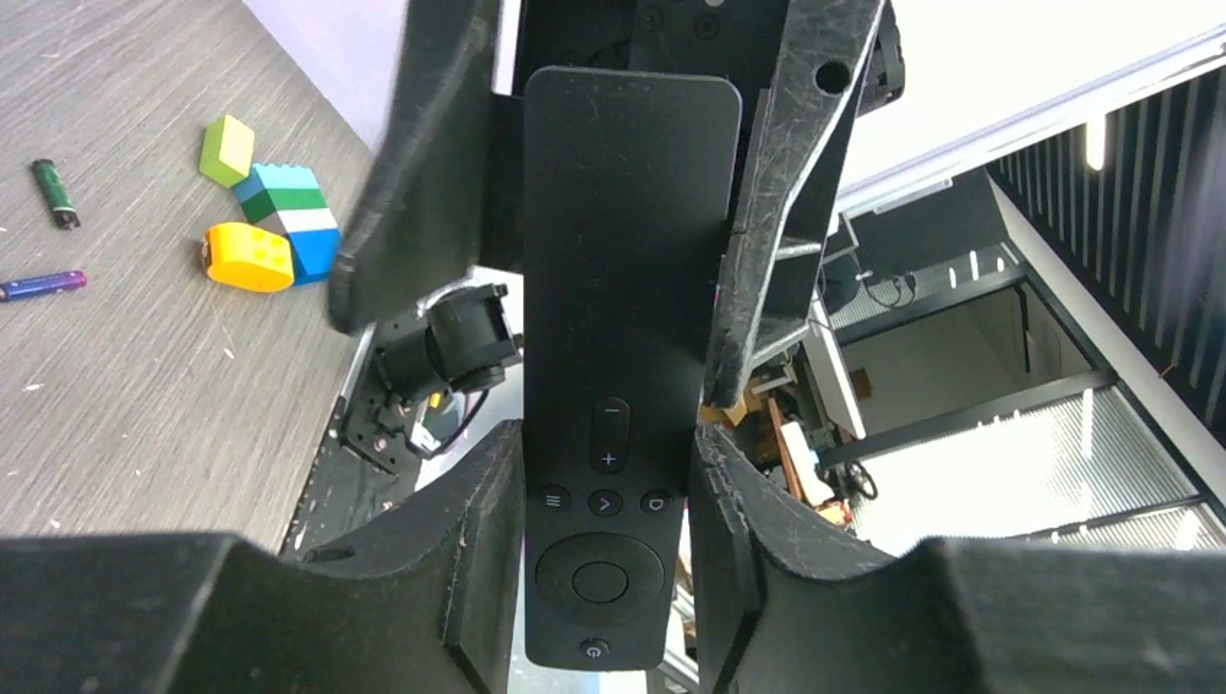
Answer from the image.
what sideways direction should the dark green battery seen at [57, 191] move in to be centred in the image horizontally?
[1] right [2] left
[1] right
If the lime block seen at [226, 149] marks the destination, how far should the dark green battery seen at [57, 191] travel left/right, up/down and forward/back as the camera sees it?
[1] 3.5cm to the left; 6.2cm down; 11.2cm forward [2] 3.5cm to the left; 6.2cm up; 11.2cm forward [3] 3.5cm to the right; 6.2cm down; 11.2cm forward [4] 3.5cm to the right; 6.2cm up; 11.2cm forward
[4] 3.5cm to the right; 6.2cm up; 11.2cm forward
